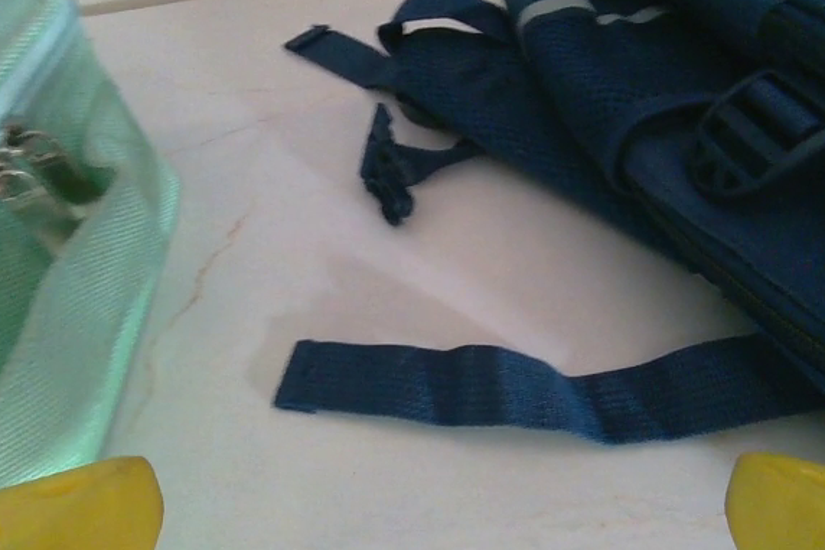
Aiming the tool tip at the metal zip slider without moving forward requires 12 centimetres left and 3 centimetres up.
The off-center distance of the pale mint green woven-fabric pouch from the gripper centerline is 11 centimetres left.
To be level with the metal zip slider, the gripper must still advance 9 centimetres.
